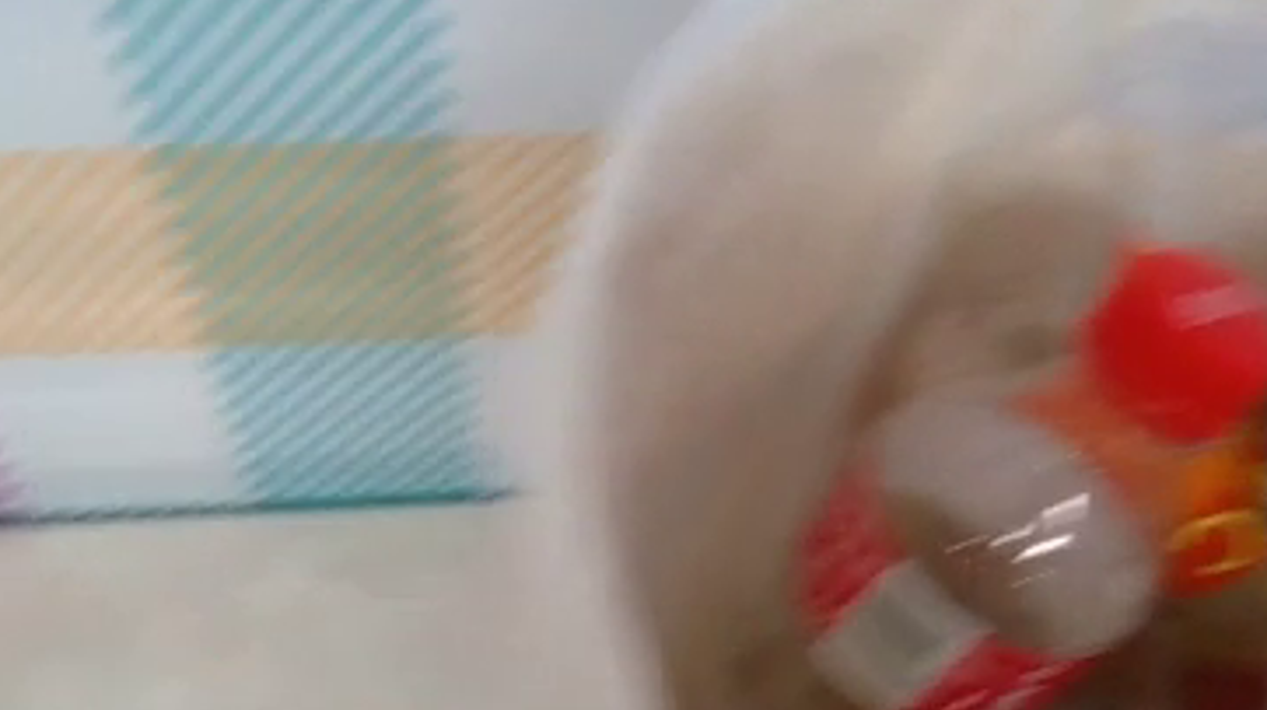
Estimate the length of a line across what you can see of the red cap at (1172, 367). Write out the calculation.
True size ≈ 3.1 cm
Edges: (1138, 421), (1235, 271)
Size in the image = √((1235 - 1138)² + (421 - 271)²) = 179 px
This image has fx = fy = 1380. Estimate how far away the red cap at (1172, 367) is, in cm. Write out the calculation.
Depth = focal length × true size / size in the image = 1380 × 3.1 / 179 = 23.9 cm
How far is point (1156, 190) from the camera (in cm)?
30.9
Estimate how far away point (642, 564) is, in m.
0.296
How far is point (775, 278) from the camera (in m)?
0.286
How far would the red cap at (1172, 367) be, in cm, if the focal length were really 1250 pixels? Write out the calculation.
Depth = focal length × true size / size in the image = 1250 × 3.1 / 179 = 21.6 cm
